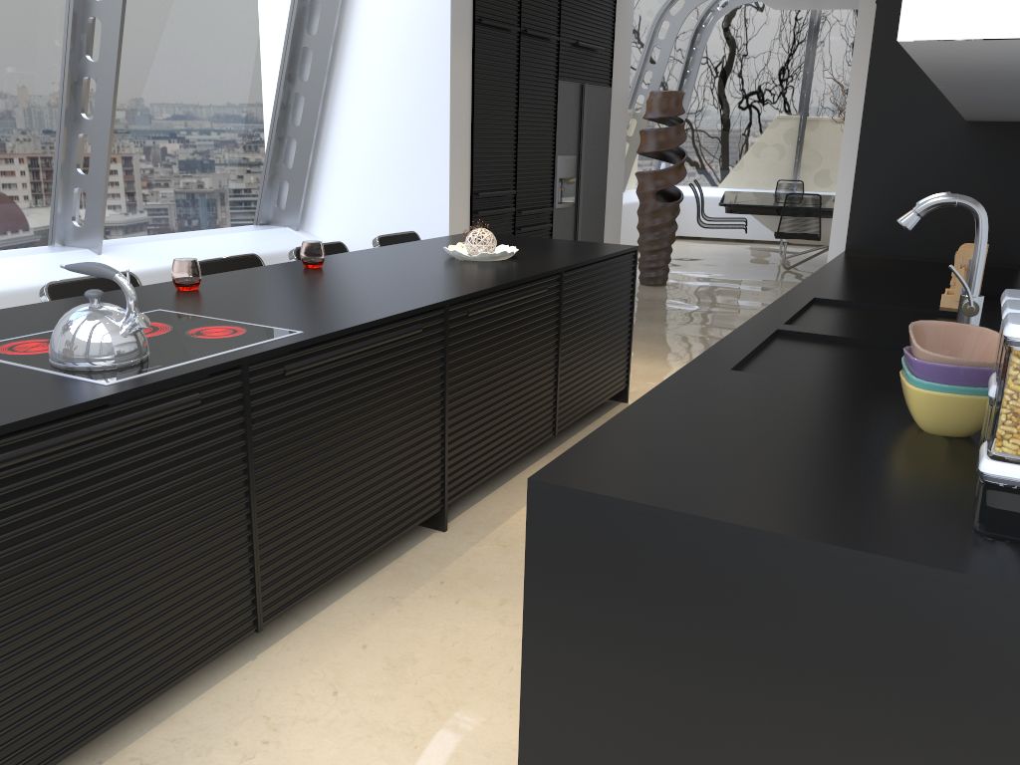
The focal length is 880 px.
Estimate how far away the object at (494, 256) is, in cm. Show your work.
Edges: (444, 249), (515, 254)
True size ≈ 32.6 cm
Size in the image = √((515 − 444)² + (254 − 249)²) = 71 px
Distance = focal length × true size ÷ size in the image = 880 × 32.6 ÷ 71 = 404.1 cm
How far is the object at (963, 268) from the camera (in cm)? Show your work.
Edges: (966, 242), (954, 295)
True size ≈ 20.2 cm
Size in the image = √((966 − 954)² + (295 − 242)²) = 54 px
Distance = focal length × true size ÷ size in the image = 880 × 20.2 ÷ 54 = 329.2 cm
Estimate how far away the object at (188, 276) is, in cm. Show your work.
Edges: (186, 257), (186, 291)
True size ≈ 11.6 cm
Size in the image = 291 − 257 = 34 px
Distance = focal length × true size ÷ size in the image = 880 × 11.6 ÷ 34 = 300.2 cm
